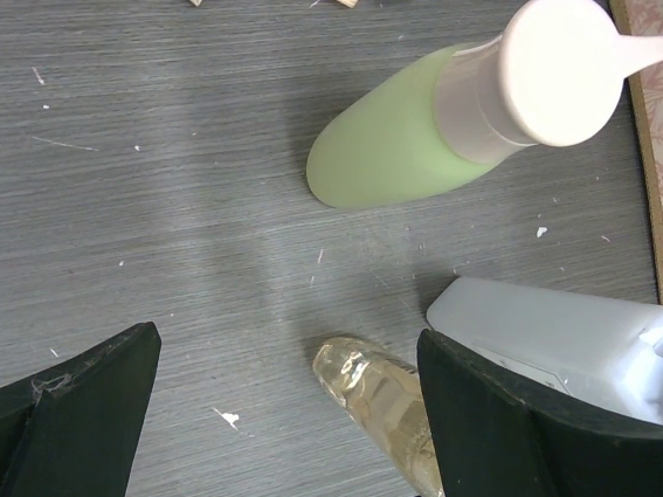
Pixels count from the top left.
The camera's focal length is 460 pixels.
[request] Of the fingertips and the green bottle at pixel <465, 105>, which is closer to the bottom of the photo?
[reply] The fingertips are nearer the bottom of the photo than the green bottle at pixel <465, 105>.
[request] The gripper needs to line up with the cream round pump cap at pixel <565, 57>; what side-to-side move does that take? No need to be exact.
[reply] It comes to 9 centimetres right.
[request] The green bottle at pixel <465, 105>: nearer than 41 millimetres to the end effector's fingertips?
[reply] No
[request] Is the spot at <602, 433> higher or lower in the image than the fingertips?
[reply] The spot at <602, 433> is lower in the image.
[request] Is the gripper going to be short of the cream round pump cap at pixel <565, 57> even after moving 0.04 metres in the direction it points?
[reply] Yes
